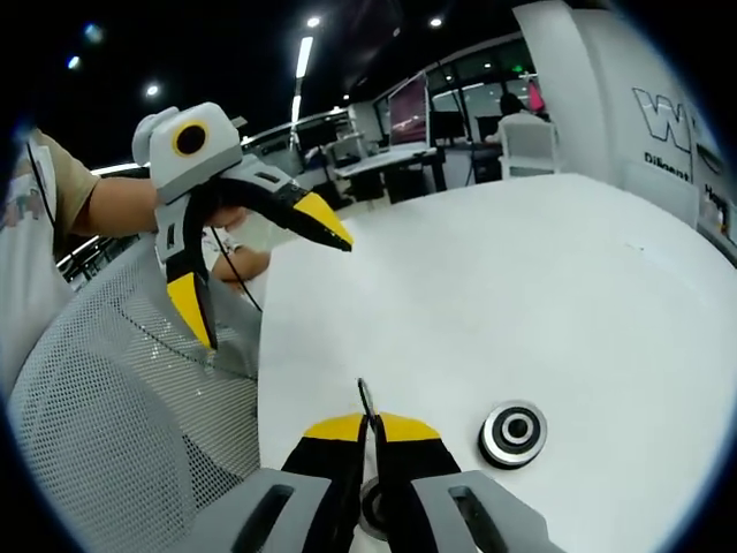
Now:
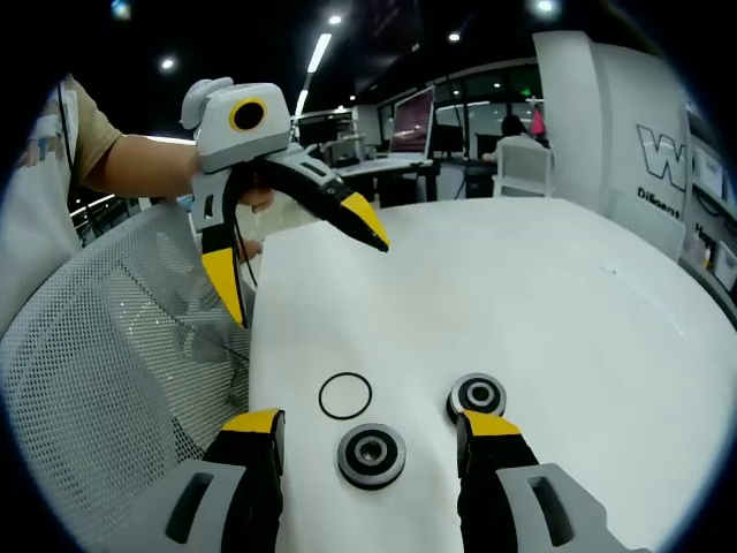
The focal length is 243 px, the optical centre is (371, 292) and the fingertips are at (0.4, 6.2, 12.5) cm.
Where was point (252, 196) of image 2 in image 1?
[220, 216]
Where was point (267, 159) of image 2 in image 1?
[222, 177]
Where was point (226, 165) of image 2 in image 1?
[183, 192]
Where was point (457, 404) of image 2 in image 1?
[491, 443]
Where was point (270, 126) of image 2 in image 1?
[215, 144]
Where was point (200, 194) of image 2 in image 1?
[163, 224]
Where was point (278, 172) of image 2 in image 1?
[236, 187]
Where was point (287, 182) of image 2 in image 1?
[246, 196]
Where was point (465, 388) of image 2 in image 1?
[500, 422]
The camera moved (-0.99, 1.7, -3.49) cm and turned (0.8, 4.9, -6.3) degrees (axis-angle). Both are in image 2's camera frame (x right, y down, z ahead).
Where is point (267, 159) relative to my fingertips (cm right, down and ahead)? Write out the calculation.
Match in image 1: (222, 177)
Lens distortion: too large to triangulate
Depth ≈ 16.2 cm
Right of the camera ≈ -8.3 cm
Down from the camera ≈ -10.7 cm
Offset = (right, down, depth) − fingertips = (-8.3, -10.7, 16.2) − (0.4, 6.2, 12.5) = (-8.7, -16.9, 3.7) cm
Would closing now pinch that exact spot? no
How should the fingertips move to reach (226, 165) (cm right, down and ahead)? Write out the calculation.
Match in image 1: (183, 192)
Lens distortion: too large to triangulate
Depth ≈ 14.5 cm
Right of the camera ≈ -11.2 cm
Down from the camera ≈ -9.8 cm
Offset = (right, down, depth) − fingertips = (-11.2, -9.8, 14.5) − (0.4, 6.2, 12.5) = (-11.6, -16.0, 2.0) cm
Would closing now pinch that exact spot? no
